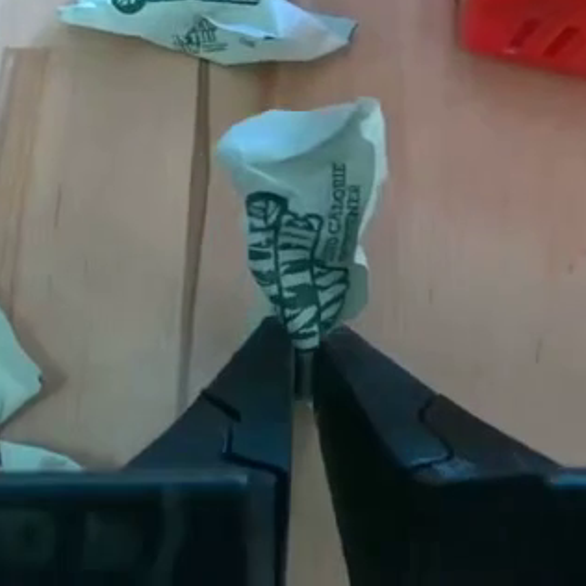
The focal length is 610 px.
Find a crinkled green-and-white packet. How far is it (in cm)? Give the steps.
Pixel: (301, 158)
Endpoints: (292, 112), (353, 317)
Size in pixels = sqrt((353 - 292)^2 + (317 - 112)^2) = 214 px
True size ≈ 3.3 cm
Depth = focal length * true size / size in pixels = 610 * 3.3 / 214 = 9.4 cm
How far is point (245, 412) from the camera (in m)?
0.070
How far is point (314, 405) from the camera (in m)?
0.101
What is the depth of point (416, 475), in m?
0.060
